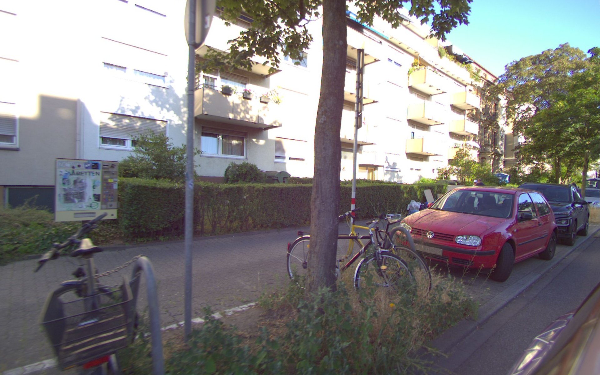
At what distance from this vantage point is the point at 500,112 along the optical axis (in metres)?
41.1

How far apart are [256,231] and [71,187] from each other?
150 inches

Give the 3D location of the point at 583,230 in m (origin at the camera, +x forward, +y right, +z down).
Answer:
(9.68, 8.98, 1.39)

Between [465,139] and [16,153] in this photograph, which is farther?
[465,139]

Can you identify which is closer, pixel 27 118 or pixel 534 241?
pixel 534 241

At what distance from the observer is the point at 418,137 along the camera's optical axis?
91.6ft

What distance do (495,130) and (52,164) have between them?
45.4m

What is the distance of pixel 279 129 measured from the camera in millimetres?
17154

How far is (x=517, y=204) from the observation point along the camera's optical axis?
5.38 metres

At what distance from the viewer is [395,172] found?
81.9ft

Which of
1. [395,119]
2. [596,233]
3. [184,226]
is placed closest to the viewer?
[184,226]

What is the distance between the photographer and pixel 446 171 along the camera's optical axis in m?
25.6

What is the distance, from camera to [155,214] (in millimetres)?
6004

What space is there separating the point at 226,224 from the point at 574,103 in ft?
54.1

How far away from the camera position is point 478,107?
118 feet

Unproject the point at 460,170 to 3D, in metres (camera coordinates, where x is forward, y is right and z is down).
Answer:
(19.97, 10.58, -0.82)

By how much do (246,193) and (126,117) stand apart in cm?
794

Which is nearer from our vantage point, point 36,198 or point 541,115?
point 36,198

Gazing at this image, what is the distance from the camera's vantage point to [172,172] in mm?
10181

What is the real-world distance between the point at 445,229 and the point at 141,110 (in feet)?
39.6

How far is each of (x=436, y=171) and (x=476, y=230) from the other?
2807cm

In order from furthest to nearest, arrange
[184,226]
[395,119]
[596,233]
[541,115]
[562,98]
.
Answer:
1. [395,119]
2. [541,115]
3. [562,98]
4. [596,233]
5. [184,226]

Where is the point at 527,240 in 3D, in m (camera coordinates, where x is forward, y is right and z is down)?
(5.36, 4.00, 0.94)
